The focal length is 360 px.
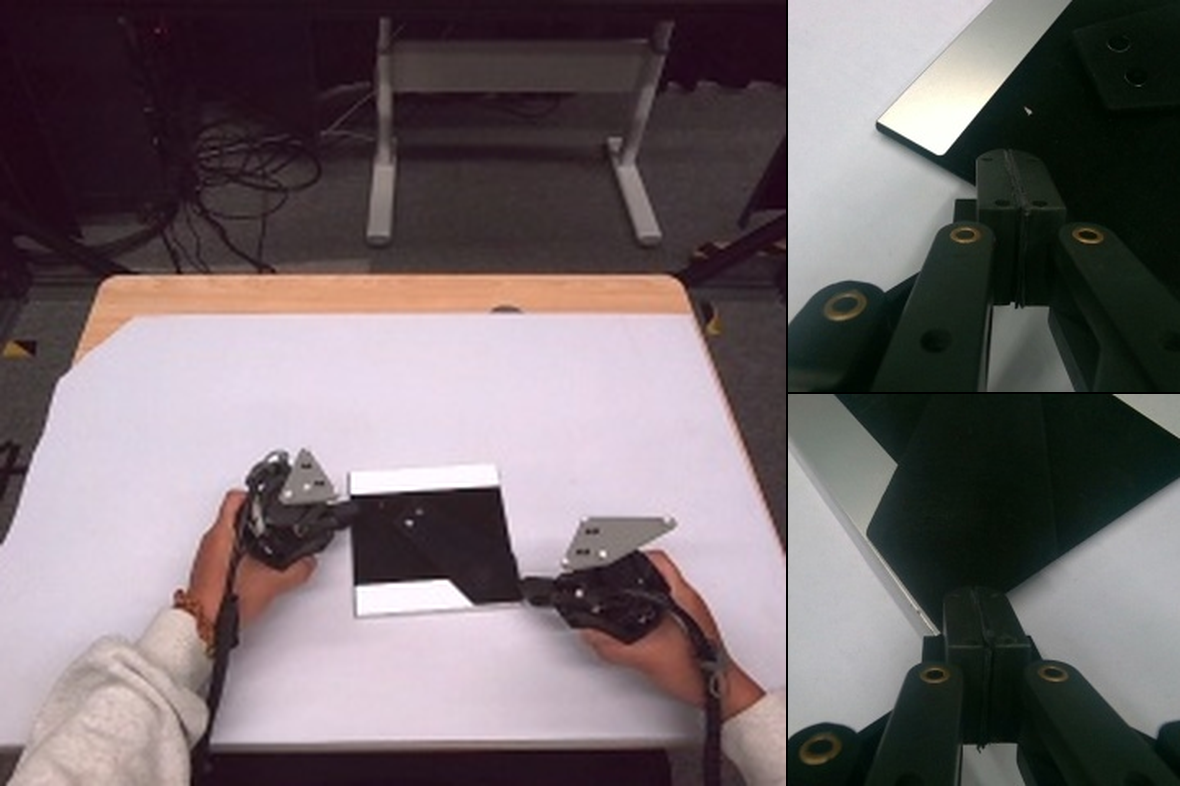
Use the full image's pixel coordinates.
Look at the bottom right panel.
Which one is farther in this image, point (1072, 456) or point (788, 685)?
point (1072, 456)

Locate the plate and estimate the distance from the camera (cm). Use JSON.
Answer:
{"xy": [833, 461], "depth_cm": 14.4}

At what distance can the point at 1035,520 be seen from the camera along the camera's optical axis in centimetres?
13.6

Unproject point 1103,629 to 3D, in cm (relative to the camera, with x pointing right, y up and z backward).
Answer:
(3.8, -1.3, -11.9)

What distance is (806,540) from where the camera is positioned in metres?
0.126

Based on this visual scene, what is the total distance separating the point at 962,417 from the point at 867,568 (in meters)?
0.080

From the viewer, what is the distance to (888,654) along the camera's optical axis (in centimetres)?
10.9

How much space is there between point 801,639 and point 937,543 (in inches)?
2.24

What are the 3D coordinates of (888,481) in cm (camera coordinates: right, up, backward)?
(-3.9, 4.4, -14.0)

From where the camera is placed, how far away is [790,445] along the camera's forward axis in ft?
0.484

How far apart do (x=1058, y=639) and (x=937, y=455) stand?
0.089m

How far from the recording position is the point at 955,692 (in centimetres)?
6.5

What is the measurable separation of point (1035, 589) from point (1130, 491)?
0.060m

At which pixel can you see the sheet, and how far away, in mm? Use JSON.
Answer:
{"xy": [988, 492], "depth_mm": 139}

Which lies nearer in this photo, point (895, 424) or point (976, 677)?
point (976, 677)

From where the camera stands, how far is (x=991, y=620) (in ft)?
0.276

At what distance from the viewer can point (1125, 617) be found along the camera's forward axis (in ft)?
0.399

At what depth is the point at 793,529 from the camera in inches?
5.02

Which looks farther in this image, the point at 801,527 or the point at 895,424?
the point at 895,424
